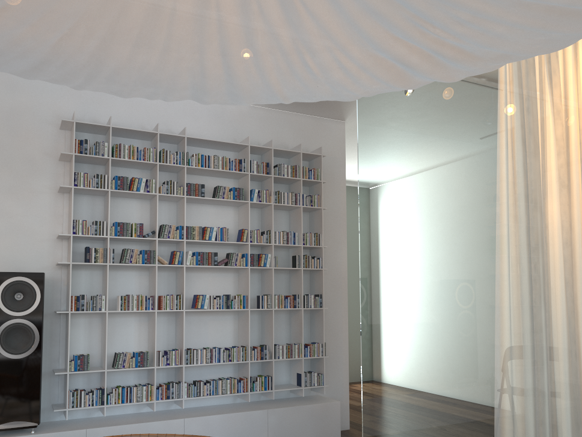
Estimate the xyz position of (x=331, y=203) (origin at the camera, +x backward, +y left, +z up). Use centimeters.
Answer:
(-482, -37, 13)

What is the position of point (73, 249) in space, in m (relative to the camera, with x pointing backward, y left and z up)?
(-3.76, 1.55, -0.22)

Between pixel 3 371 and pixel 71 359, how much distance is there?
1.74 ft

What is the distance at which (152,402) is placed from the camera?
369cm

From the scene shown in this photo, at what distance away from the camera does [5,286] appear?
3248 mm

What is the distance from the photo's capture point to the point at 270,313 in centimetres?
419

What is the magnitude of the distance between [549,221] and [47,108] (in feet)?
11.5

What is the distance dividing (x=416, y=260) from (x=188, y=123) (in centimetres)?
287

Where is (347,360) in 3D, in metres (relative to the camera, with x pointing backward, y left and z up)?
(-4.68, -0.51, -1.26)

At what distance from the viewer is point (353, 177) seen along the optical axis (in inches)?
285

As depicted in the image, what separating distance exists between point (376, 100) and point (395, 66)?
4.84 ft

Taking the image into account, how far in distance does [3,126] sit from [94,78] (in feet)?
11.2

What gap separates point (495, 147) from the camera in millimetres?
1619

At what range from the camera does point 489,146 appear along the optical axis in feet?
5.39

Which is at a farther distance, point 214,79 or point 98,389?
point 98,389

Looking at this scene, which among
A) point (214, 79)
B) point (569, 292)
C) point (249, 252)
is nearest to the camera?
point (214, 79)

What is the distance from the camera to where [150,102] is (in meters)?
4.18

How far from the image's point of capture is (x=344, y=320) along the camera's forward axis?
15.5 ft

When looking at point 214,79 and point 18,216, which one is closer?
point 214,79

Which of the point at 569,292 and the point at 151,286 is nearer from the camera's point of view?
the point at 569,292

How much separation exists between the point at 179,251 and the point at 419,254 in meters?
2.39

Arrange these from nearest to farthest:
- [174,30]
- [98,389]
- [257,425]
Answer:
[174,30] < [98,389] < [257,425]

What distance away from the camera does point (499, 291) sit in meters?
1.56
